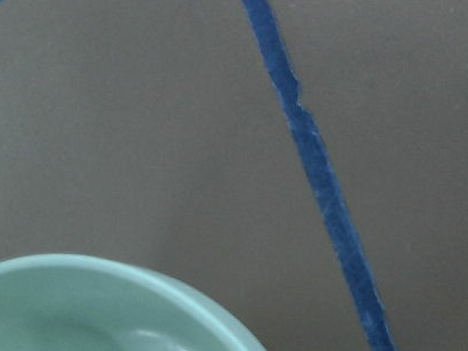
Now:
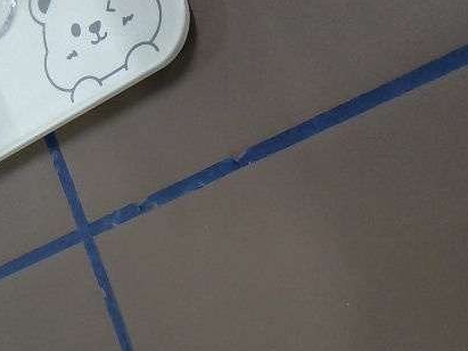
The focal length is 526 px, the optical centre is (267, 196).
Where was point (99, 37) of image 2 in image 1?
out of view
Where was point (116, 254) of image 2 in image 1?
out of view
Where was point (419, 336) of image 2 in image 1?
out of view
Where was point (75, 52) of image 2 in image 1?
out of view
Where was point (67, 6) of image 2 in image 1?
out of view
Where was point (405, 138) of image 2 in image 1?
out of view
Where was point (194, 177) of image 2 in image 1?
out of view
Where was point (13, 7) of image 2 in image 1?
out of view
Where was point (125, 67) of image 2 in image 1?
out of view
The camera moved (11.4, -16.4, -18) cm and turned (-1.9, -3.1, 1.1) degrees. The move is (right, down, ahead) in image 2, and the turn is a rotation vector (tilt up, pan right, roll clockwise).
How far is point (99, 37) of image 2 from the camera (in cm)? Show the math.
Same point in image 1: out of view, so can't triangulate
Depth ≈ 36.1 cm
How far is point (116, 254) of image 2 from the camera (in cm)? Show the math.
Same point in image 1: out of view, so can't triangulate
Depth ≈ 37.0 cm
